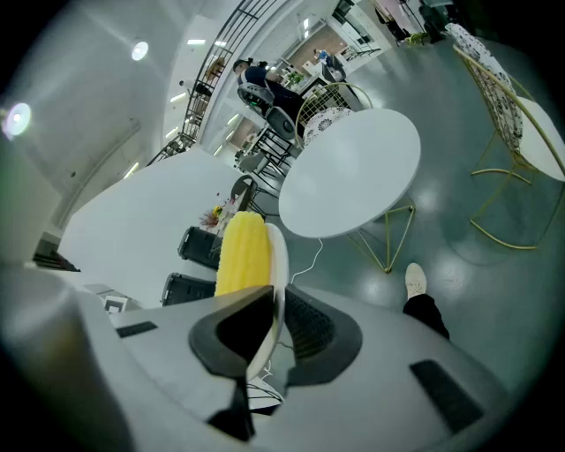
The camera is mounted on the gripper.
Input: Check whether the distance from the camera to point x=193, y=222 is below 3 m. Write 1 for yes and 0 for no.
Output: 1
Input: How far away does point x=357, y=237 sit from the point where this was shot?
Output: About 0.86 m.
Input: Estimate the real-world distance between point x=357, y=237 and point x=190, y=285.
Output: About 2.29 m.
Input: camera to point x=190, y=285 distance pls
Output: About 1.72 m.
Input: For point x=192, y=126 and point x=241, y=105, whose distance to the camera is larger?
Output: Point x=192, y=126.
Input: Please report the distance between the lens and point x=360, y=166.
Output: About 0.29 m.
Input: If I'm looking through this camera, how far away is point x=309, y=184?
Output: About 0.43 m.
